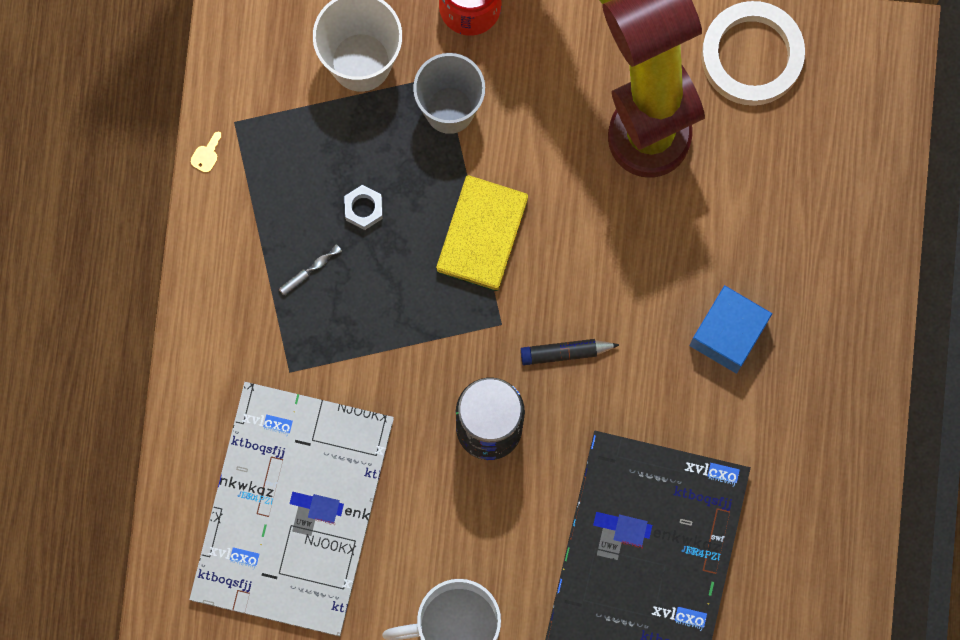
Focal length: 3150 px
Input: Estimate the distance between the camera and the block at (730, 329). I need it in cm. Roughly is fine. Return JSON.
Output: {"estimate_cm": 324}
Input: From this photo, how wide is the jar at (489, 418) (cm)? Roughly is fine. Return JSON.
Output: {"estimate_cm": 7}
Input: Could you tell me the width of the block at (730, 329) (cm)? Roughly is fine. Return JSON.
Output: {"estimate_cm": 6}
